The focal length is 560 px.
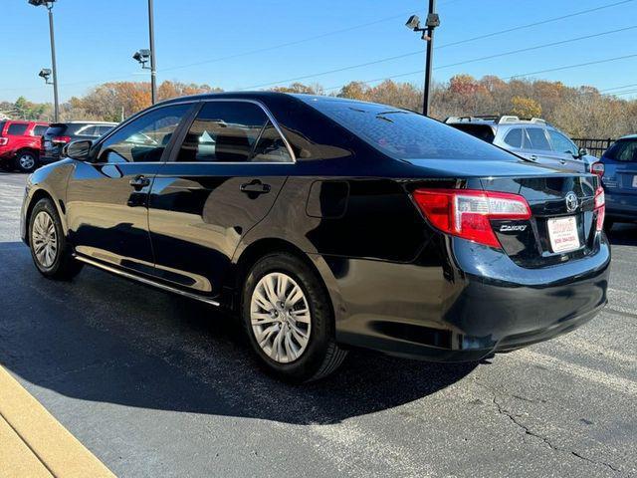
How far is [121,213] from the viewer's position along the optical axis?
4.16 meters

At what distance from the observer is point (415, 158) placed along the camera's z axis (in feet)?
9.44

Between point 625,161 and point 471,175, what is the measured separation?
671 centimetres

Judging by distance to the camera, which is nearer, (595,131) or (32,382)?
(32,382)

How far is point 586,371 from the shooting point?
3.41m

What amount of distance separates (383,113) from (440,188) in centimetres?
134

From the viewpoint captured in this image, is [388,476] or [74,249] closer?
[388,476]

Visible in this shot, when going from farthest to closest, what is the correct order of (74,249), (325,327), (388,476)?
1. (74,249)
2. (325,327)
3. (388,476)

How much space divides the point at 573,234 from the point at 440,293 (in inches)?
38.3

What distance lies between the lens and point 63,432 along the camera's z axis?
8.45 ft

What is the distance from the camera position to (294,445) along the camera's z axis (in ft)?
8.33

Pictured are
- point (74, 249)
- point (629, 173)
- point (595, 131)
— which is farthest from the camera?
point (595, 131)

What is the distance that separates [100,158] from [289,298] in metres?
2.35

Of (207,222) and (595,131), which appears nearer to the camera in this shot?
(207,222)

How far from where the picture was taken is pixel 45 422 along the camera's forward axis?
2.66 metres

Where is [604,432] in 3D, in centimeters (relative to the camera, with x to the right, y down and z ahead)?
(137, 92, 269)

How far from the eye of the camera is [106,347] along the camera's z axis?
3.63 metres

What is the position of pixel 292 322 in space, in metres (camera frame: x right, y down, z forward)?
(-0.14, 0.45, 3.09)

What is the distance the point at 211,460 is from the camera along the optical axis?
240 centimetres

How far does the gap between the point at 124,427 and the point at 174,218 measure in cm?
146

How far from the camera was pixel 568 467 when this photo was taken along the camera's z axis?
2.39 meters

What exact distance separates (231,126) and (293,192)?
32.9 inches

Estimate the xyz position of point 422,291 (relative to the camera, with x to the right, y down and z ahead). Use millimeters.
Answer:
(469, 236, 2543)
